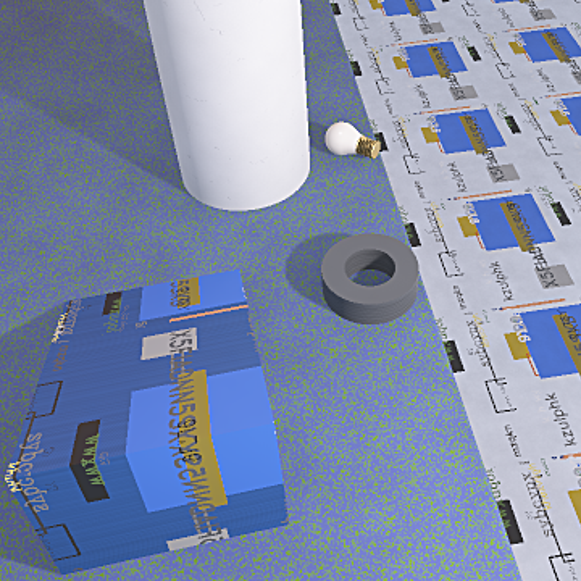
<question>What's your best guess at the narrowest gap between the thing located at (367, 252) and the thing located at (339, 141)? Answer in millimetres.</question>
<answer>89</answer>
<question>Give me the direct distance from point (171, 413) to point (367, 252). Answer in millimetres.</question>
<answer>197</answer>
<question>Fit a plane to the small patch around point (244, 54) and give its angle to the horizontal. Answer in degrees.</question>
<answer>90</answer>
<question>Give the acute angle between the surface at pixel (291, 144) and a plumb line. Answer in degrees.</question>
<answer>1</answer>
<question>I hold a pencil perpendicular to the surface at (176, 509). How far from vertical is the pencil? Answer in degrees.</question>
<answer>90</answer>
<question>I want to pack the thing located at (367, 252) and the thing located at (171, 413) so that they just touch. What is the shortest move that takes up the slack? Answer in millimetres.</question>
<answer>49</answer>
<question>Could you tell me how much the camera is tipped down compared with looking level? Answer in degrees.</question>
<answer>48</answer>
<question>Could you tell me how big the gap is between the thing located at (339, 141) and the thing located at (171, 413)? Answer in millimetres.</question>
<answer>127</answer>
